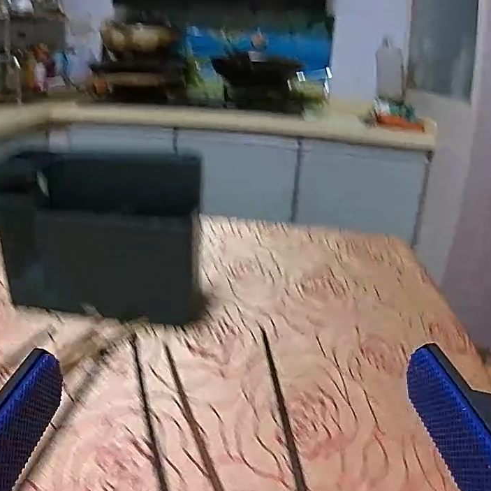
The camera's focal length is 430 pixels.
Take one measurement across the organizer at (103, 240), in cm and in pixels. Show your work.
Physical size: about 16.5 cm
Edge pixels: (95, 315), (99, 150)
Size in the image = sqrt((99 - 95)^2 + (315 - 150)^2) = 165 px
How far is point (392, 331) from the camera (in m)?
0.429
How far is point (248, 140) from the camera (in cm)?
120.9
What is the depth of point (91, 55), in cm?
170.5
